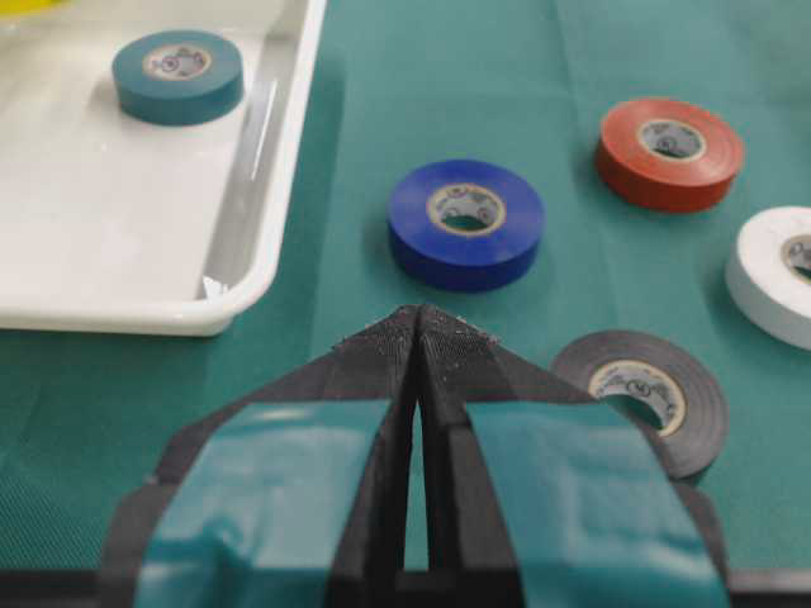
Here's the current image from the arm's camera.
the blue roll at (465, 218) physical width:
0.066 metres
the red roll at (668, 155) physical width:
0.066 metres
camera depth of the white tape:
0.342 metres
